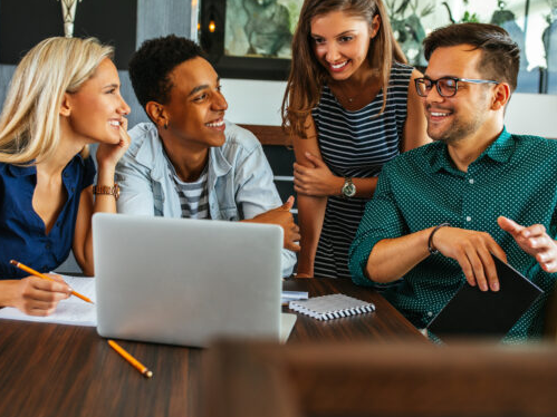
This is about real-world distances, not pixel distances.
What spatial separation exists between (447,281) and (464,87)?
1.70 feet

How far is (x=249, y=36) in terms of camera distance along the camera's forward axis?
133 inches

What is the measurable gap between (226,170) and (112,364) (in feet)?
3.63

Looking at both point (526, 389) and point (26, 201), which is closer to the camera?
point (526, 389)

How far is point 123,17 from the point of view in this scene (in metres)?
2.97

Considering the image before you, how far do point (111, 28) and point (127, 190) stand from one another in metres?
1.37

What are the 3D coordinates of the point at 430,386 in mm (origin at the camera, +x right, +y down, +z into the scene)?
(69, 82, 281)

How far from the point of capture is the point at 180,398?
870 mm

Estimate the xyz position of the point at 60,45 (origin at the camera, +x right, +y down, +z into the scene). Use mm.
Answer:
(-599, -450, 1631)

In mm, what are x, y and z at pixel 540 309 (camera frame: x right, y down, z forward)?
(665, 256, 1567)

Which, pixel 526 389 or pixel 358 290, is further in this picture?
pixel 358 290

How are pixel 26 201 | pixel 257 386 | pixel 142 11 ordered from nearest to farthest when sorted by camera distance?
pixel 257 386, pixel 26 201, pixel 142 11

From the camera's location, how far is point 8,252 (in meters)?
1.53

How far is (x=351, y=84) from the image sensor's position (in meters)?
2.06

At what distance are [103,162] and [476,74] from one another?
3.64 ft

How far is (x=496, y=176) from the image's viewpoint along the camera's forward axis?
1631 millimetres

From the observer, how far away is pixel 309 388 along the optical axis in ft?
0.92

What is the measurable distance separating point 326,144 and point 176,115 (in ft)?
1.73

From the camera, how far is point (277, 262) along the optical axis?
1.00 meters

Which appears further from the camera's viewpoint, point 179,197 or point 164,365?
point 179,197

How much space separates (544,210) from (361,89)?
740 mm

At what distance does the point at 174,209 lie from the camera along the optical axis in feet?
6.59

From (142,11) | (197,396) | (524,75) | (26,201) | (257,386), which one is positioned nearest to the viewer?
(257,386)
